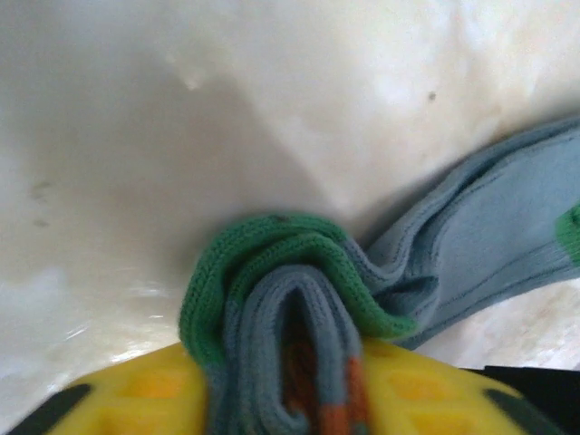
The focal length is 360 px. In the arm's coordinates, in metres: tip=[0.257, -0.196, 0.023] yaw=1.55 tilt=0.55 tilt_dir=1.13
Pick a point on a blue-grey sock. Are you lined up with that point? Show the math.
Blue-grey sock: pixel (489, 227)
Going straight down, the gripper lands at: (268, 320)
Gap right in the picture: about 0.072 m
Gap up in the picture: about 0.014 m
Picture right, in the arm's axes = (cos(yaw), sin(yaw)) = (cos(1.55), sin(1.55)) = (0.021, 1.000)
Picture up, in the arm's axes = (-sin(yaw), cos(yaw)) = (-1.000, 0.021)
Move = gap right * picture right + gap up * picture up = 0.072 * (0.021, 1.000) + 0.014 * (-1.000, 0.021) = (-0.012, 0.072) m
Target = tip + move = (0.257, -0.196) + (-0.012, 0.072) = (0.245, -0.124) m
Distance to move = sqrt((-0.012)^2 + 0.072^2) = 0.073 m
Lined up (within 0.02 m)? 0.073 >= 0.02, so no
